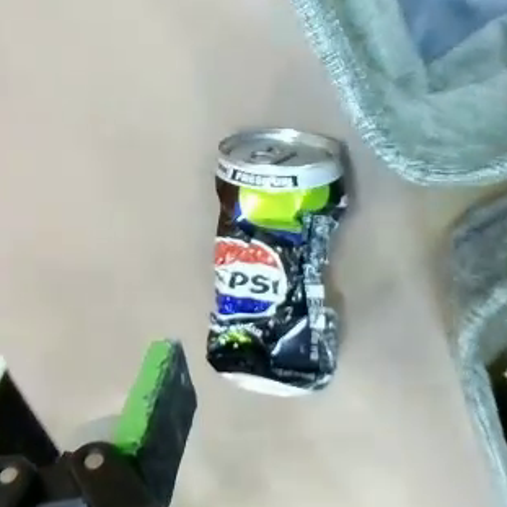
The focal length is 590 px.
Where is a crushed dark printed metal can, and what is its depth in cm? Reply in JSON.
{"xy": [277, 258], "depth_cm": 26.2}
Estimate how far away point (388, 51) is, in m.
0.234
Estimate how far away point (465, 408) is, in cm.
29.9
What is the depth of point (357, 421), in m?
0.324
